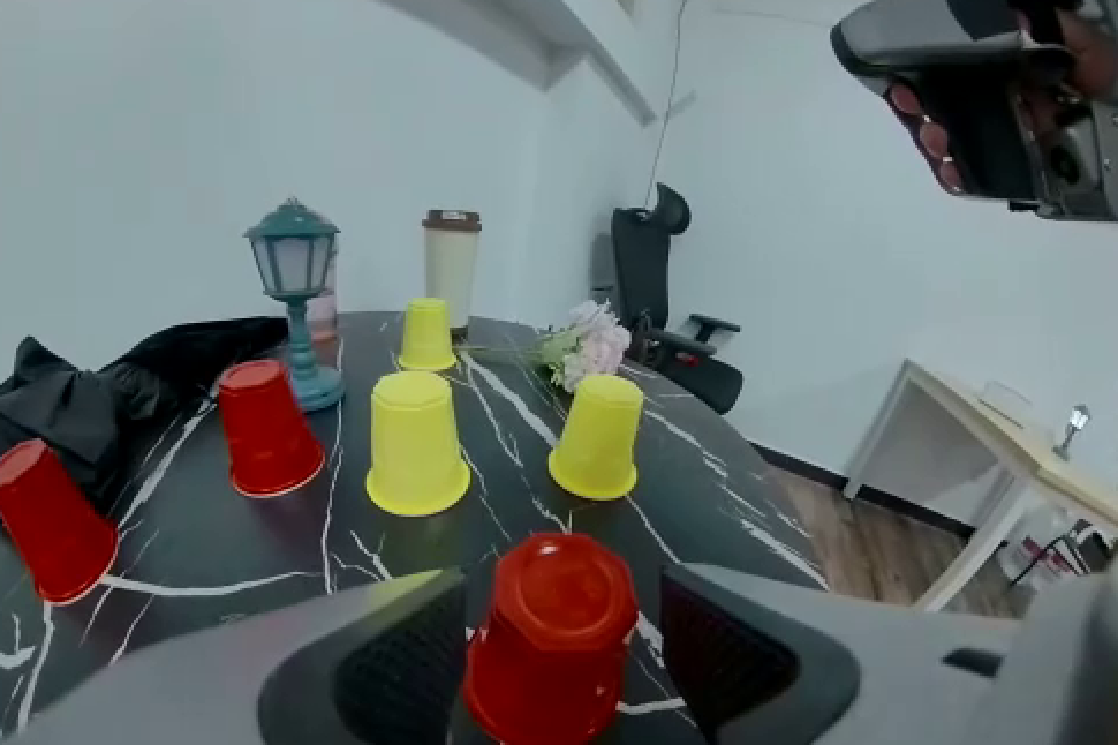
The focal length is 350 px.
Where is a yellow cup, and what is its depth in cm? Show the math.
Pixel: (420, 471)
Edges: (372, 444), (457, 444)
Size in the image = 457 - 372 = 85 px
Physical size ≈ 5.4 cm
Distance from the camera = focal length × physical size / size in the image = 350 × 5.4 / 85 = 22.2 cm
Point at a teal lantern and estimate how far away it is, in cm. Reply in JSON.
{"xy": [291, 243], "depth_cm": 22.7}
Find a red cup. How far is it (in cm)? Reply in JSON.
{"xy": [563, 676], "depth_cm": 7.9}
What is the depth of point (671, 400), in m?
0.441
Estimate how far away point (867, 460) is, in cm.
136.6
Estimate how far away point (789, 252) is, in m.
1.277
